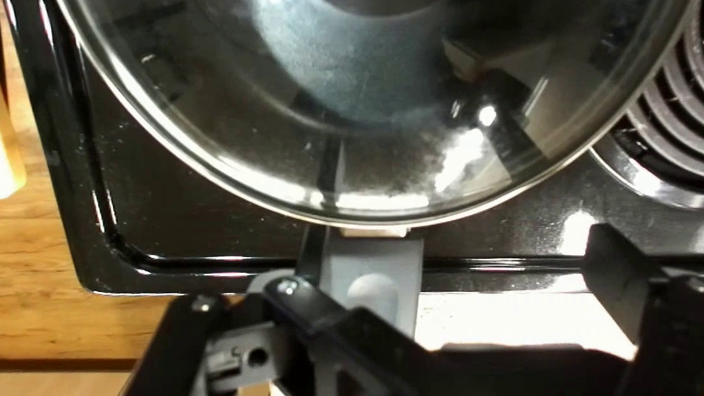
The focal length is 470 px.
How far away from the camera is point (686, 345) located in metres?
0.086

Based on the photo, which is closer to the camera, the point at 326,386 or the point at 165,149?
the point at 326,386

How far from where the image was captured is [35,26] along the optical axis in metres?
0.236

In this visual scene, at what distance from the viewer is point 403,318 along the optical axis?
0.188 metres

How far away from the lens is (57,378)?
1403 mm

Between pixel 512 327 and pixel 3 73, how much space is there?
44.6cm

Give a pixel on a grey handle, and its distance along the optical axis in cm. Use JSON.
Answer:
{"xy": [372, 274], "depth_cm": 18.4}

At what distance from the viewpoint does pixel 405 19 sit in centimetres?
22.9

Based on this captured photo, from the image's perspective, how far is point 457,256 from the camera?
283 millimetres

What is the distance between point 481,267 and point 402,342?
0.206 metres

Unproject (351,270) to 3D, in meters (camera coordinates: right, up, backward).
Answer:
(0.000, -0.028, -0.184)

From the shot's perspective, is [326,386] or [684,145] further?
[684,145]

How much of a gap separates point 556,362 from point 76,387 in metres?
1.585

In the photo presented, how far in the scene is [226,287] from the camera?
0.290 m

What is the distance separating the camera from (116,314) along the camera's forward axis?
143.3 centimetres

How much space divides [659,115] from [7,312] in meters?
1.722

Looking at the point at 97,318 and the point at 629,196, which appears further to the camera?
the point at 97,318

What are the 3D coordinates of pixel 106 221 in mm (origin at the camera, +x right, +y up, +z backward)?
(-141, -13, -279)
